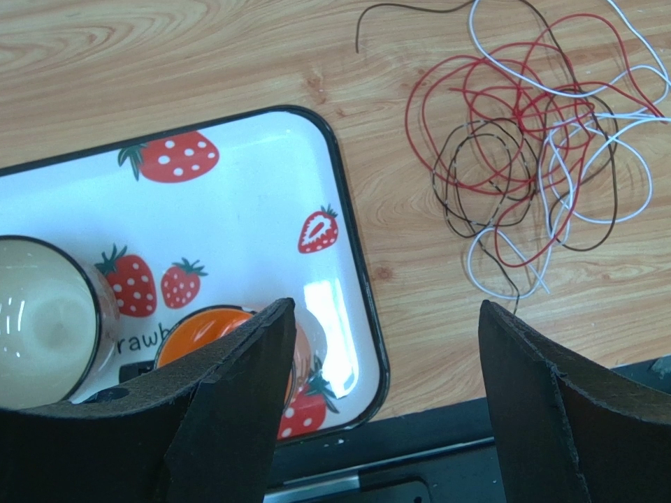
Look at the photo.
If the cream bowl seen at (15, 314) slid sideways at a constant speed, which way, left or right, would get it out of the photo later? Right
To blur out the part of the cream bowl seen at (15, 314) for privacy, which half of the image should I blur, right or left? Left
